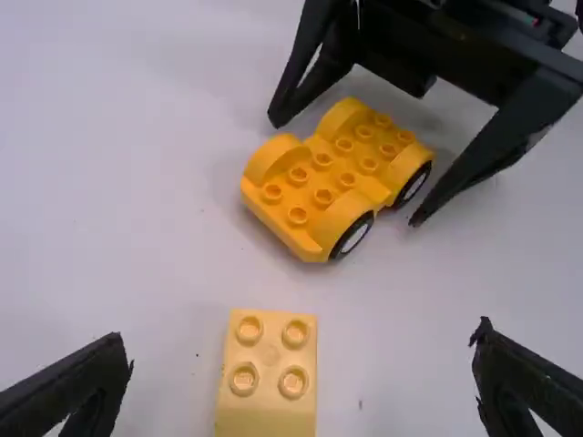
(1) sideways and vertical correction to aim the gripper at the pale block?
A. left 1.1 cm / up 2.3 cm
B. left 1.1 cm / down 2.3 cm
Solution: B.
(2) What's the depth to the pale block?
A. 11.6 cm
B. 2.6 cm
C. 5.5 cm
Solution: A.
